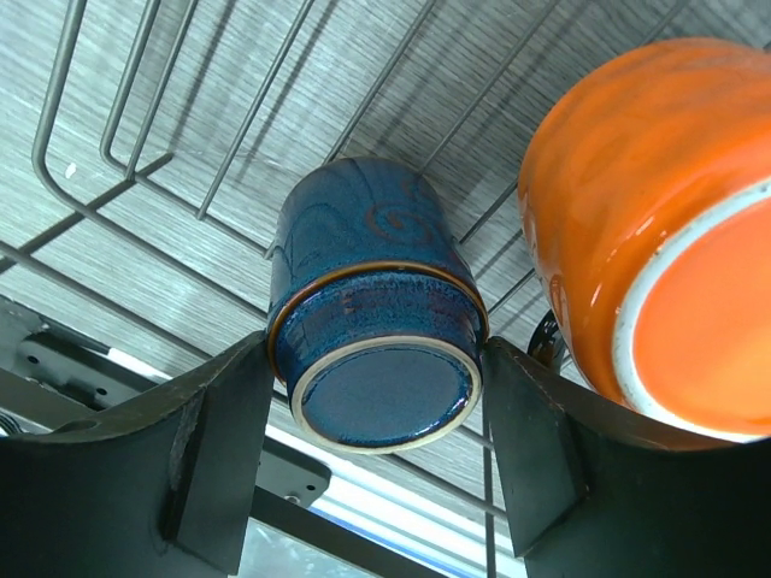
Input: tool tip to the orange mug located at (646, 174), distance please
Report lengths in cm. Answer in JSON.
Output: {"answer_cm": 8.8}
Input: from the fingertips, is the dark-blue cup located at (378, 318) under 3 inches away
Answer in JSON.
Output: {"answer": true}
